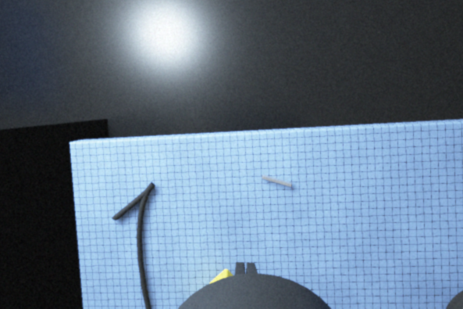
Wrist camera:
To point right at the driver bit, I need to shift four centimetres to the right and zero centimetres up.
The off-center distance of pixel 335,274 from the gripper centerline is eleven centimetres to the right.
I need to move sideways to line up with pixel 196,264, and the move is five centimetres to the left.
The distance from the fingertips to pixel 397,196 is twenty-six centimetres.
